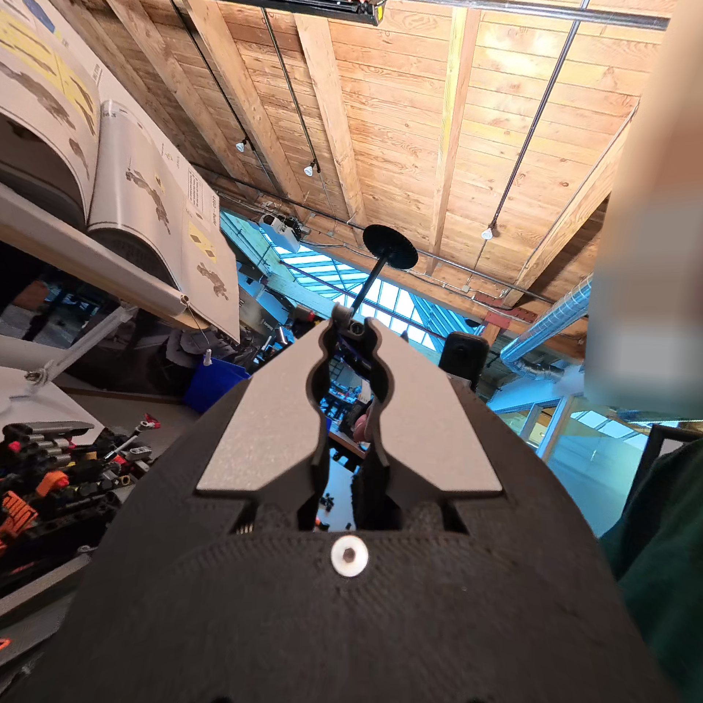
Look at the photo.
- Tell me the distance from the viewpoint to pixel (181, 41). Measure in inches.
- Approximately 133.5 inches.
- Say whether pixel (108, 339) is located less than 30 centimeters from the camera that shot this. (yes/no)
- No.
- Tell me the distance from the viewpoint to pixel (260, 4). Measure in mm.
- 2116 millimeters from the camera.
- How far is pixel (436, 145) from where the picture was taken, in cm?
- The depth is 289.5 centimeters.
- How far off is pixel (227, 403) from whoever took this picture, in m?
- Its depth is about 0.085 meters.
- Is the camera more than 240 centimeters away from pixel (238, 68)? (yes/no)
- Yes.
